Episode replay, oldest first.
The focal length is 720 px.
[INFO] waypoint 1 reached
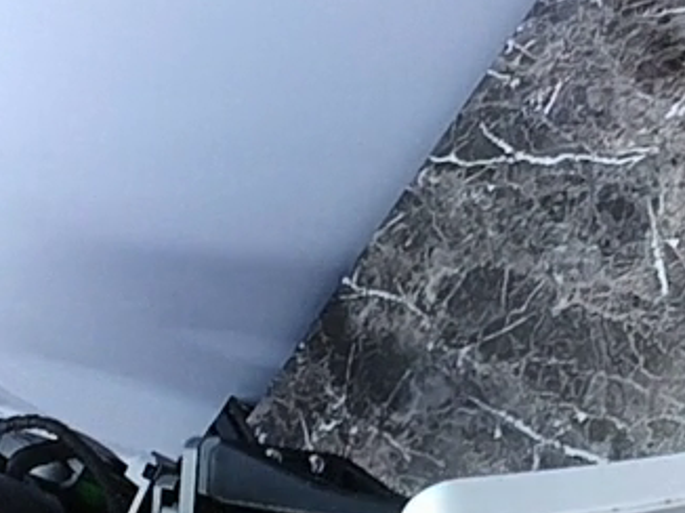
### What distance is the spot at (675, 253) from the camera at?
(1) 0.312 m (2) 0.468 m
(2) 0.468 m

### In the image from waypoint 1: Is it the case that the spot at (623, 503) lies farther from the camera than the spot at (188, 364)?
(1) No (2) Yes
(1) No

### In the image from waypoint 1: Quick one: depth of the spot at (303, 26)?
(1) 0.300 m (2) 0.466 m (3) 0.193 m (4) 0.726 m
(4) 0.726 m

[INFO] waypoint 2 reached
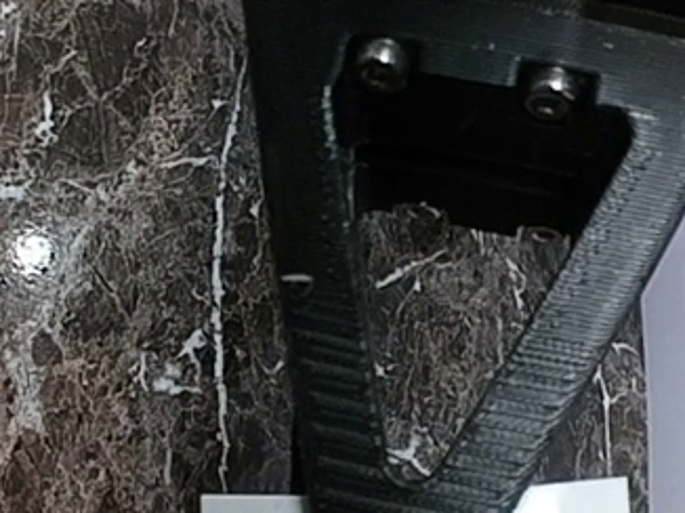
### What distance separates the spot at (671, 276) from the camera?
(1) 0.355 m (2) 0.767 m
(2) 0.767 m

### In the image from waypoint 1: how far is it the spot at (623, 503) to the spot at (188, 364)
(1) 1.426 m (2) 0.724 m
(2) 0.724 m

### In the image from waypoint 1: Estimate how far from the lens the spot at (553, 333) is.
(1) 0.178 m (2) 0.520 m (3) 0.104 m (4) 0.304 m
(2) 0.520 m

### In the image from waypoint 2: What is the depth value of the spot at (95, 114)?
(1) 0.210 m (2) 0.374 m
(2) 0.374 m

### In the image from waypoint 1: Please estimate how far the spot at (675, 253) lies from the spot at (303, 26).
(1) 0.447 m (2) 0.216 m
(1) 0.447 m

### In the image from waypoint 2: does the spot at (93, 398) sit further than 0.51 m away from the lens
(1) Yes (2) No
(2) No

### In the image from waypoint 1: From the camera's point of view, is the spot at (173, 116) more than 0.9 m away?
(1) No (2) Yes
(1) No

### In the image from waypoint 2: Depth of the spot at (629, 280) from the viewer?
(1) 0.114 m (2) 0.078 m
(2) 0.078 m

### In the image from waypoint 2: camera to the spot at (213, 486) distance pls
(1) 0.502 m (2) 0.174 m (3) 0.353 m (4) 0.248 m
(3) 0.353 m

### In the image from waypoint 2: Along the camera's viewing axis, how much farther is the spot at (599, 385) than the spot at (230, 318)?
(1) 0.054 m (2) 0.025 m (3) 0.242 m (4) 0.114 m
(3) 0.242 m

